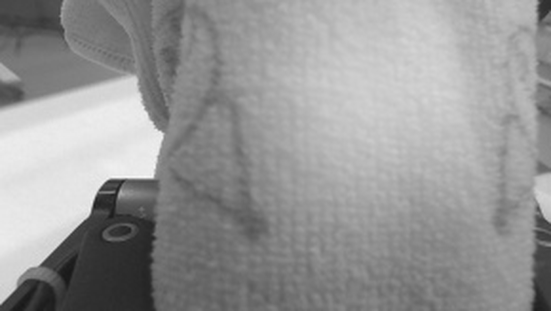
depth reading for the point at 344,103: 5.4 cm
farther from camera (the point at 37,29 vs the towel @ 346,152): The point at 37,29
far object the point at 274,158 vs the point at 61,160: The point at 61,160
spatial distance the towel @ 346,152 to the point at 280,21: 1.9 cm
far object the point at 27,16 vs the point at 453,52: The point at 27,16
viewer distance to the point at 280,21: 5.3 cm
